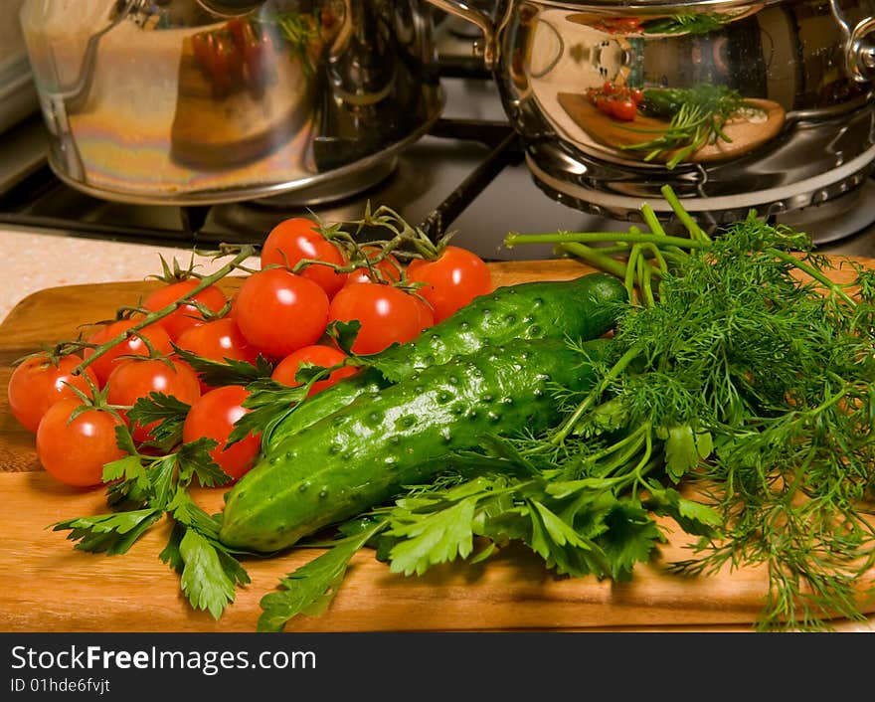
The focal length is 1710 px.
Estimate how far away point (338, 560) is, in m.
0.514
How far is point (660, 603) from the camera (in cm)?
51.3
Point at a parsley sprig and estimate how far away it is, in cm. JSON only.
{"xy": [161, 500], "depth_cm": 54.6}
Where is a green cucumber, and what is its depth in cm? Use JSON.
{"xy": [401, 438], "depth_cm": 53.5}
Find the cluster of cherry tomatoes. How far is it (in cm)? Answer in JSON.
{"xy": [235, 333], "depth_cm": 60.0}
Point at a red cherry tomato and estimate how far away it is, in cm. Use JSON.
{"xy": [221, 429], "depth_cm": 56.3}
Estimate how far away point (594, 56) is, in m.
0.657
